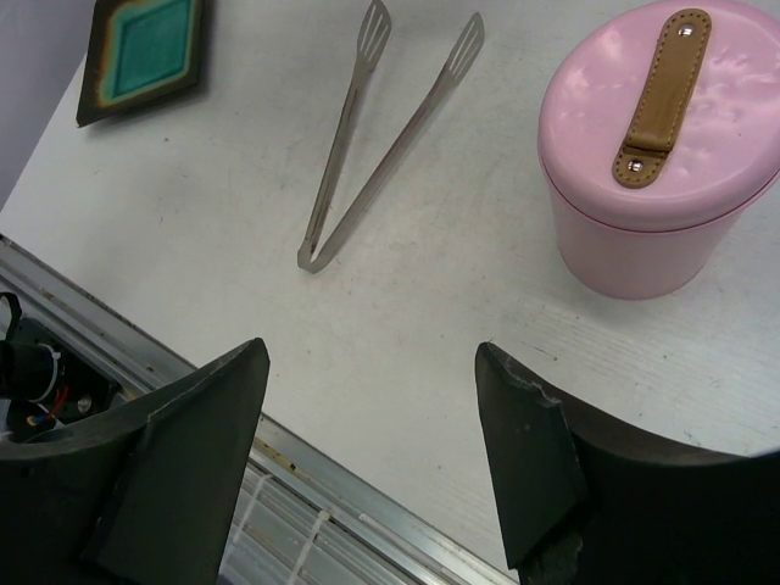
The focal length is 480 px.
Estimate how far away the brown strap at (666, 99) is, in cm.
20.0
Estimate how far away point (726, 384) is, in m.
0.312
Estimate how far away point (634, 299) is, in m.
0.342
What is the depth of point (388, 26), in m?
0.482
